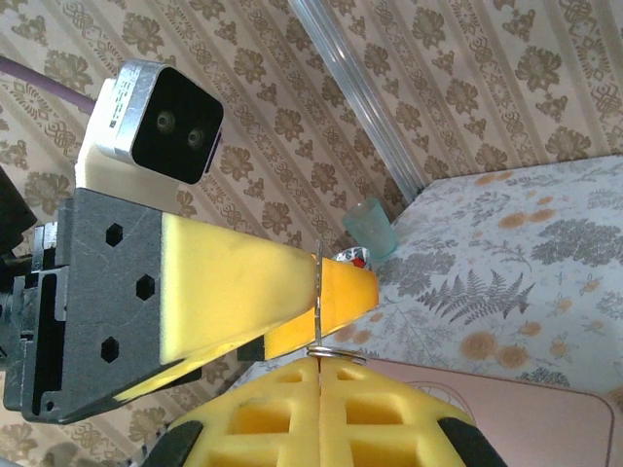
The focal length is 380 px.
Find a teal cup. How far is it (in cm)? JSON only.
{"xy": [366, 221], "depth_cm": 66.9}
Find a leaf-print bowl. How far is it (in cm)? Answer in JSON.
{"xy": [357, 255], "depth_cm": 66.8}
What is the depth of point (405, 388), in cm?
7.4
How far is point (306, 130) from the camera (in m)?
0.81
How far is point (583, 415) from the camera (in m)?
0.22
